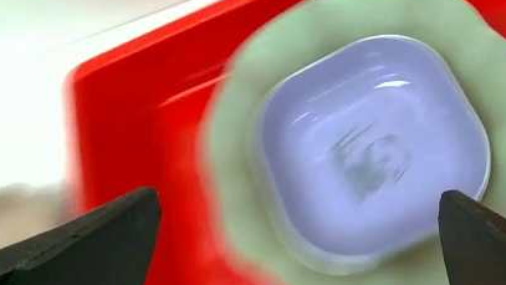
Operator: Is the lavender dish at (373, 156) left or right of the gripper, and by how much? I need it in millimeters.
Robot: Around 46mm to the right.
Operator: How far from the tips of my gripper is the large pale green scalloped dish at (491, 67)? I need it in millimeters.
Robot: Around 209mm to the large pale green scalloped dish at (491, 67).
Operator: What is the projected distance from the fingertips to the lavender dish at (373, 156) along the approach direction? I need it in millimeters.
Robot: Roughly 135mm.
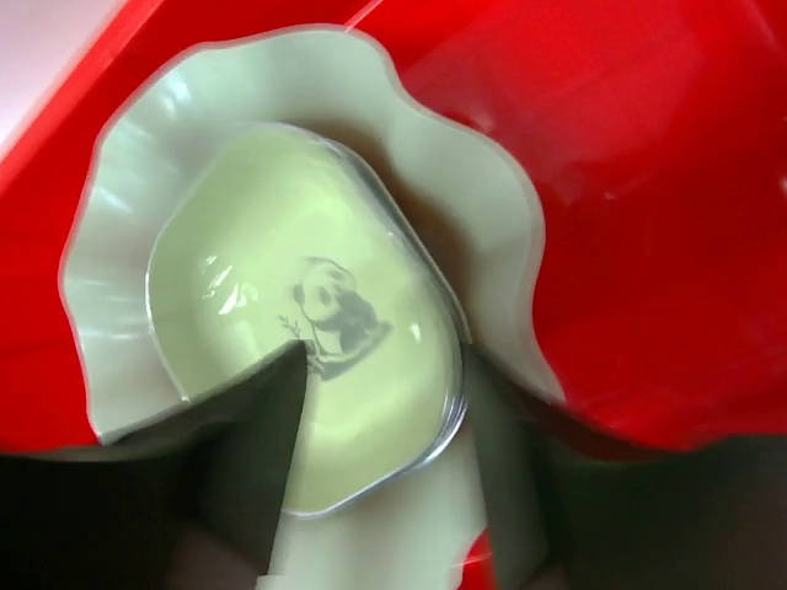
Operator: Is the small green dish at (369, 400) left or right of the gripper, and by how much? I need it in millimeters.
Robot: Around 8mm to the left.
Operator: How far from the tips of my gripper is the red bin at (640, 184)? I need it in millimeters.
Robot: Around 117mm to the red bin at (640, 184).
Operator: What is the projected distance from the fingertips to the small green dish at (369, 400) along the approach direction? I need it in millimeters.
Robot: Roughly 9mm.
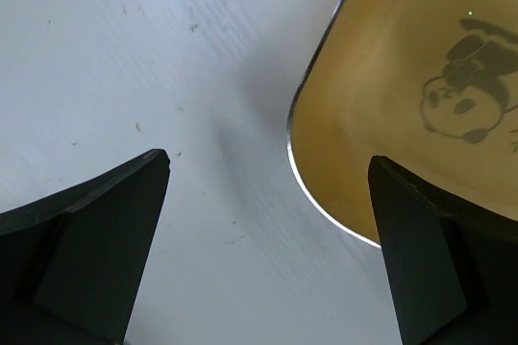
Operator: Is the dish at (435, 38) left or right of the gripper, and by how much? I need it in millimeters.
Robot: Around 65mm to the right.
Operator: What is the projected distance from the fingertips to the dish at (435, 38) along the approach direction? I need it in millimeters.
Robot: Roughly 34mm.
